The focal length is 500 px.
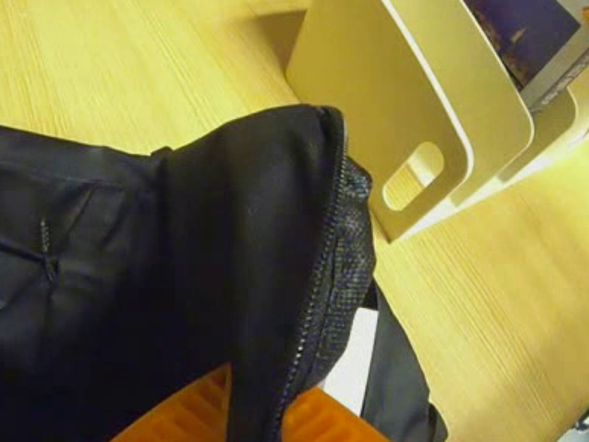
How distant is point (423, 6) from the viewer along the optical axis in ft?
1.277

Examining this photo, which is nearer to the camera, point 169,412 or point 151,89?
point 169,412

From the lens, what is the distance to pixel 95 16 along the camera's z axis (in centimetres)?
45.4

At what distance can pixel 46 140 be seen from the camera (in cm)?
31.3

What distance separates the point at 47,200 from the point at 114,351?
0.120 metres

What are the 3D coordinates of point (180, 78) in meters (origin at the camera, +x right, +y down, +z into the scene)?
(-0.110, -0.157, 0.446)

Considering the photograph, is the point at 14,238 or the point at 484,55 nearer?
the point at 14,238

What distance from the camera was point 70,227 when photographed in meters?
0.292

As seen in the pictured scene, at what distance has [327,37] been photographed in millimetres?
404

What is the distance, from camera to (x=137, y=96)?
1.384ft

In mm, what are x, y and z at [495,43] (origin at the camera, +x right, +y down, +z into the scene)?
(185, -175, 385)

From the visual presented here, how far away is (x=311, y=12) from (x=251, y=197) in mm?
343

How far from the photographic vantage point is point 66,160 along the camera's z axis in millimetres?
307

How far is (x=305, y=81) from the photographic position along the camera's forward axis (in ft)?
1.531

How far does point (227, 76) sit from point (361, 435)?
43.2 centimetres

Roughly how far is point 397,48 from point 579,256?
14.34 inches

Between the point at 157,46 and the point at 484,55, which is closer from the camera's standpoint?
the point at 484,55

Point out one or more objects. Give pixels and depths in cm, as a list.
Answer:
- black schoolbag (5, 301): 26.3 cm
- bookshelf (393, 72): 34.8 cm
